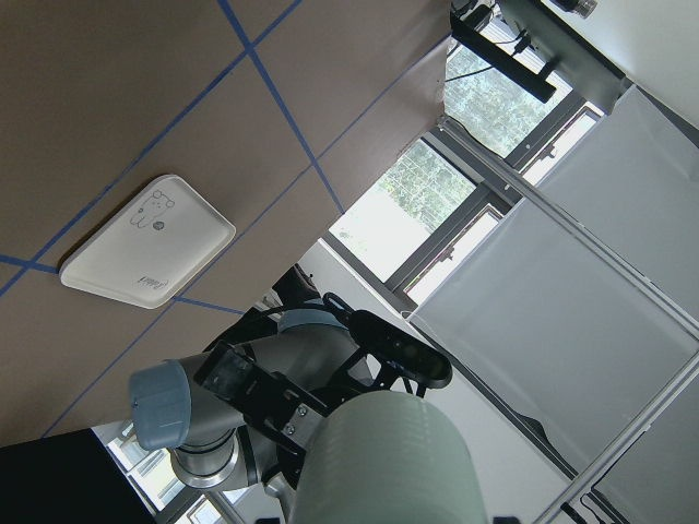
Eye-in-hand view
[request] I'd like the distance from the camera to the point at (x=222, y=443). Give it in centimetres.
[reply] The point at (x=222, y=443) sits about 51.6 centimetres away.
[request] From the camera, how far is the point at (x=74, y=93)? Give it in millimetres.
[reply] It's about 520 millimetres away.
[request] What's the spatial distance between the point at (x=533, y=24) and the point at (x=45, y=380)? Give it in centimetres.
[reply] ~113.1 centimetres
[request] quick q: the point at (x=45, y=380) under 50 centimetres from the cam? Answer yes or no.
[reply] No.
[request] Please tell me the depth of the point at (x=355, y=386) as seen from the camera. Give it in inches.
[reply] 15.5 inches.
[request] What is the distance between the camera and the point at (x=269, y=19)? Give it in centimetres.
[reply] I'd say 65.1 centimetres.
